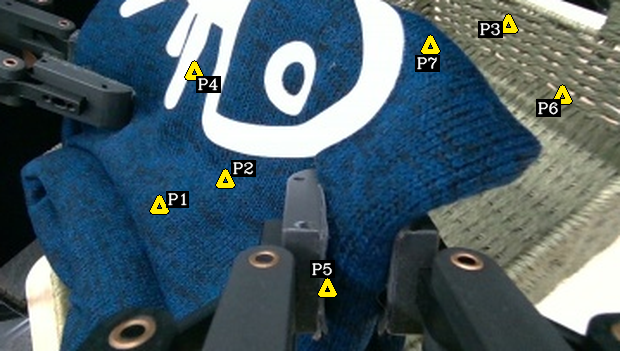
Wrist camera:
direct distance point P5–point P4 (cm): 10.4
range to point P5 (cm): 8.4
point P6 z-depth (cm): 31.2
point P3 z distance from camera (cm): 31.8
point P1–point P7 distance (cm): 10.5
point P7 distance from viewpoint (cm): 8.3
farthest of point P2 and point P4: point P4
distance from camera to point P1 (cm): 13.6
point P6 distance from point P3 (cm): 7.4
